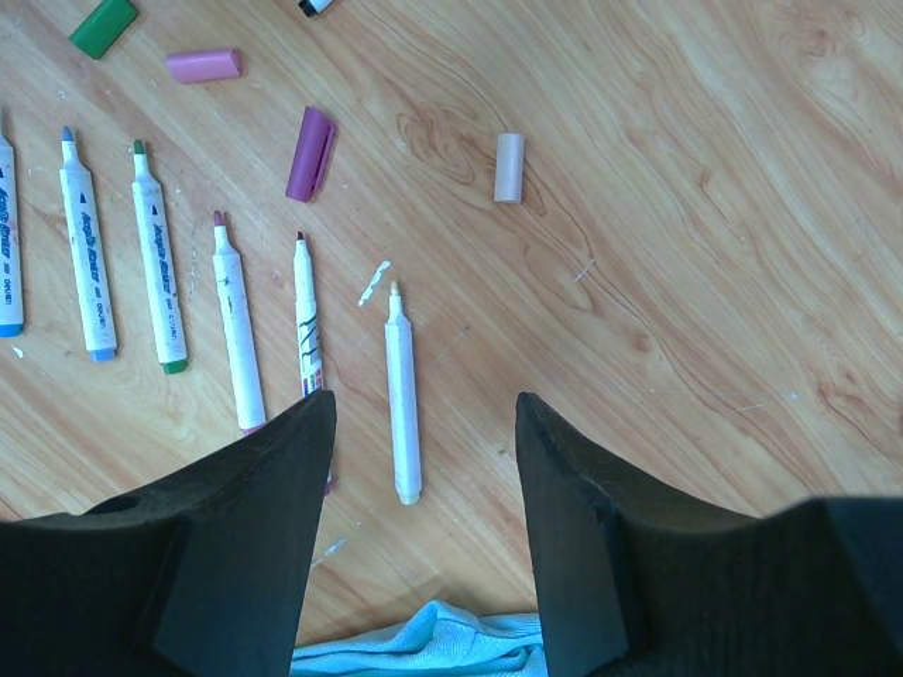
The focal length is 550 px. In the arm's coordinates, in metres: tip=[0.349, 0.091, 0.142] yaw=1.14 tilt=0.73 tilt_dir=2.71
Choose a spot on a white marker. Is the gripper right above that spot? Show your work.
White marker: pixel (76, 182)
Going straight down, the gripper lands at: (434, 340)
Offset right in the picture ≈ -0.168 m
Offset up in the picture ≈ 0.077 m
Picture right, in the arm's axes = (cos(yaw), sin(yaw)) = (cos(1.14), sin(1.14)) = (0.418, 0.909)
Picture up, in the arm's axes = (-sin(yaw), cos(yaw)) = (-0.909, 0.418)
Move = offset right · picture right + offset up · picture up = -0.168 · (0.418, 0.909) + 0.077 · (-0.909, 0.418) = (-0.140, -0.121) m
Target = tip + move = (0.349, 0.091) + (-0.140, -0.121) = (0.209, -0.030) m
Length of the move = √((-0.140)² + (-0.121)²) = 0.185 m
Lined up (within 0.02 m)? 0.185 ≥ 0.02, so no
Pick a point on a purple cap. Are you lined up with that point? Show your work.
Purple cap: pixel (318, 130)
Going straight down, the gripper lands at: (434, 340)
Offset right in the picture ≈ -0.053 m
Offset up in the picture ≈ 0.099 m
Picture right, in the arm's axes = (cos(yaw), sin(yaw)) = (cos(1.14), sin(1.14)) = (0.418, 0.909)
Picture up, in the arm's axes = (-sin(yaw), cos(yaw)) = (-0.909, 0.418)
Move = offset right · picture right + offset up · picture up = -0.053 · (0.418, 0.909) + 0.099 · (-0.909, 0.418) = (-0.112, -0.007) m
Target = tip + move = (0.349, 0.091) + (-0.112, -0.007) = (0.237, 0.084) m
Length of the move = √((-0.112)² + (-0.007)²) = 0.112 m
Lined up (within 0.02 m)? 0.112 ≥ 0.02, so no
